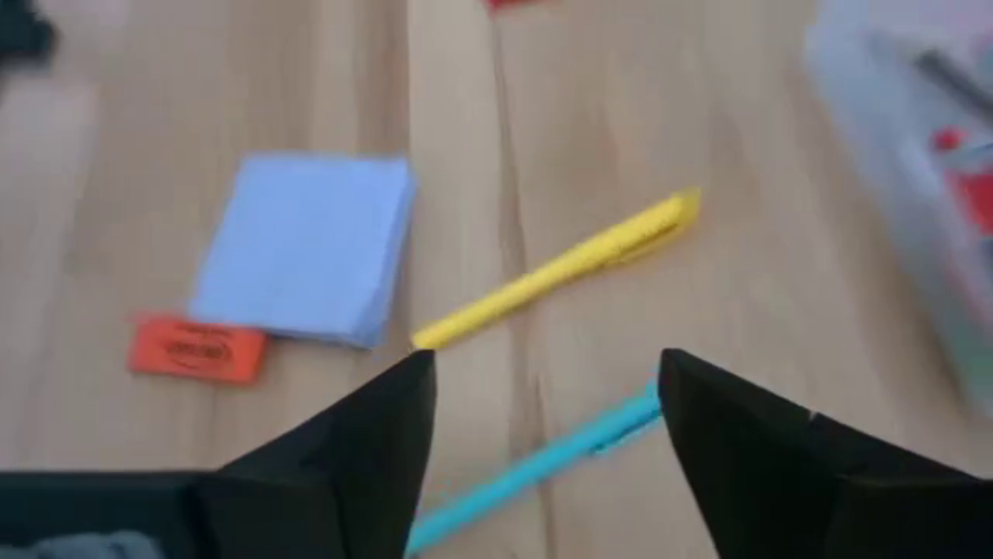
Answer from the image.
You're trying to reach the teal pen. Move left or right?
Right
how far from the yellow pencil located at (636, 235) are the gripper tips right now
4.6 in
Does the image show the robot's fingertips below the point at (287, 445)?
No
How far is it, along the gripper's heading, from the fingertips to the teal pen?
2.3 in
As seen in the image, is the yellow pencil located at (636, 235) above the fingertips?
Yes
